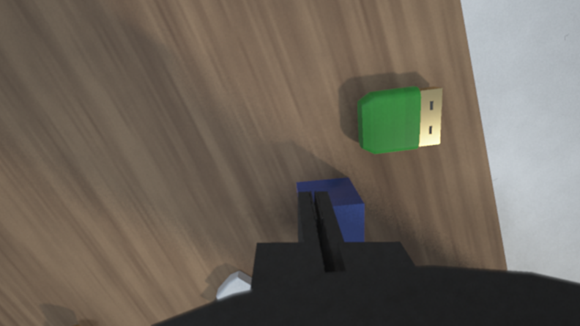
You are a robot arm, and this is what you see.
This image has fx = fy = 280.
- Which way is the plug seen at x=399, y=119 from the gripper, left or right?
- Right.
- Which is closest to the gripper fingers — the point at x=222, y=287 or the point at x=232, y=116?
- The point at x=232, y=116.
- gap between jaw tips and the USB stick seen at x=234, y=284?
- 0.102 m.
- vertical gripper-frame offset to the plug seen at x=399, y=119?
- Up by 0.024 m.
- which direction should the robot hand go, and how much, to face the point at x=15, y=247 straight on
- Left by 0.174 m, then down by 0.058 m.
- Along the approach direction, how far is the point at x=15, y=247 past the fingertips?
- 0.055 m.
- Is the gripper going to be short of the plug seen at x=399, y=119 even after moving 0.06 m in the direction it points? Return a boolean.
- False
